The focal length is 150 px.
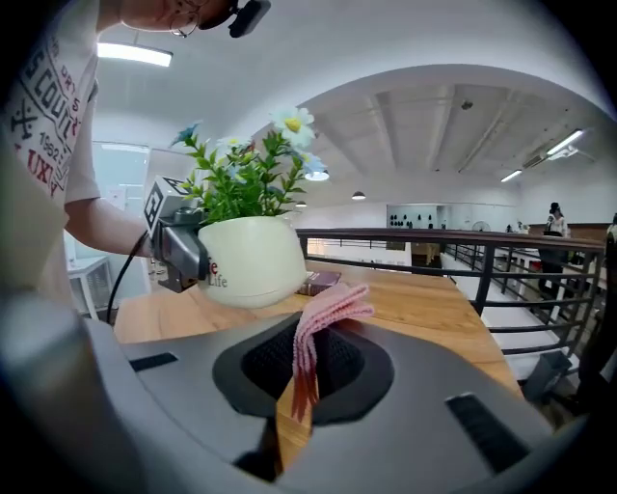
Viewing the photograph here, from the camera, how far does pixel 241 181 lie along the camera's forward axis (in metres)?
0.119

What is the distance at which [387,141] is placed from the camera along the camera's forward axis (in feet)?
11.053

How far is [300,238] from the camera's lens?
119.6 centimetres

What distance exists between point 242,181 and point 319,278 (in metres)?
0.454

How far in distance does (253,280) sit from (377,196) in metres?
6.460

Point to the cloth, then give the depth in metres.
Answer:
(328, 314), 0.077 metres

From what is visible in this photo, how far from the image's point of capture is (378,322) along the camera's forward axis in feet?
1.047

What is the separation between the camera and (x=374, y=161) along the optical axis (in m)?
4.562

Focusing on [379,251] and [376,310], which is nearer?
[376,310]

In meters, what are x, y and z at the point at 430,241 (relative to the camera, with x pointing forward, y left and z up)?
(0.674, -0.670, 0.001)

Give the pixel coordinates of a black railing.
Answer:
(464, 253)

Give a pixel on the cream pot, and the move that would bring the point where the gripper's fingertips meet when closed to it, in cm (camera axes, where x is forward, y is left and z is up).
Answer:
(248, 260), offset (0.3, 4.2, 3.8)

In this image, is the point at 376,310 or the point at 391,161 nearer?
the point at 376,310

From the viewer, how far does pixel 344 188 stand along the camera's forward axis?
5908 millimetres

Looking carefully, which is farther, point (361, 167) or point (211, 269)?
point (361, 167)

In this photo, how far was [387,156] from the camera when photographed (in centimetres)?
415.2

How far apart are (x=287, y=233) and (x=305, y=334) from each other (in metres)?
0.086

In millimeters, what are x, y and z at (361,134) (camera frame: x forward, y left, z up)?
(3232, -1360, 2836)

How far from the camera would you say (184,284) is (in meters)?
0.158

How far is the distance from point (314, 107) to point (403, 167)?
514.7 centimetres
